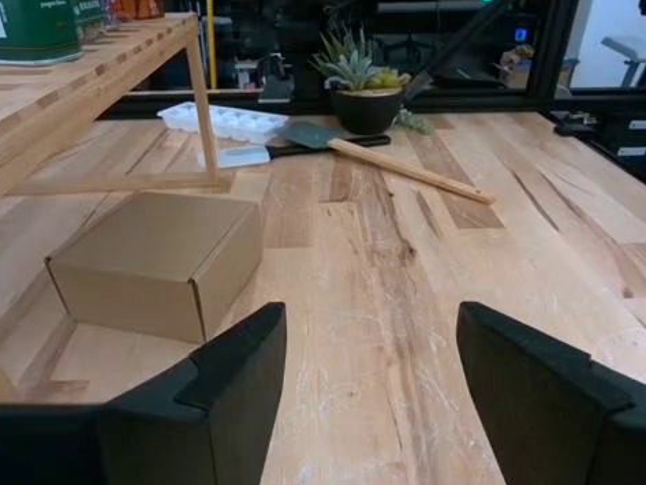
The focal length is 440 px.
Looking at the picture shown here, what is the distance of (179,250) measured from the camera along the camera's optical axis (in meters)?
0.300

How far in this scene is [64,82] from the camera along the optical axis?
0.183m

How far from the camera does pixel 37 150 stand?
163mm

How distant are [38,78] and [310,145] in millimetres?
409

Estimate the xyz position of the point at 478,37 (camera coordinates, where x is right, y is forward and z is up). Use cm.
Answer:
(25.9, 73.5, 34.0)

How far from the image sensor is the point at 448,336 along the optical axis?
0.301m

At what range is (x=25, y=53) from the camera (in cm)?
20.0

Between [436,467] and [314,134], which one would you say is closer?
[436,467]

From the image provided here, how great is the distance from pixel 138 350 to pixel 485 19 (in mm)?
649

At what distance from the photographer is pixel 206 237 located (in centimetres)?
31.6

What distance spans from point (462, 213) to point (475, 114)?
1.130 ft

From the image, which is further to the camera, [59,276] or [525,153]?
[525,153]

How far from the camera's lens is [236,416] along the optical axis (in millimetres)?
69

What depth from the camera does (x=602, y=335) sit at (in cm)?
30.0

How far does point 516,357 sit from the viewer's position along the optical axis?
0.076 meters

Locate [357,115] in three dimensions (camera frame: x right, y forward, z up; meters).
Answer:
(0.048, 0.624, 0.178)

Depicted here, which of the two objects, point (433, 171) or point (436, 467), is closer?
point (436, 467)

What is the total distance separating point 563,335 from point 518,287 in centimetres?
5.3

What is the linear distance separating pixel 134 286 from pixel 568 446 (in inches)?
10.67

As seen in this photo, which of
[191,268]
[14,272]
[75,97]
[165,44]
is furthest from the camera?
[14,272]

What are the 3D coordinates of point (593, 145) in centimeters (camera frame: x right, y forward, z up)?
(36.1, 58.8, 12.9)

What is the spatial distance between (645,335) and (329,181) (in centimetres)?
33.0

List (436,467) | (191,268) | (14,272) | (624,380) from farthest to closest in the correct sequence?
1. (14,272)
2. (191,268)
3. (436,467)
4. (624,380)
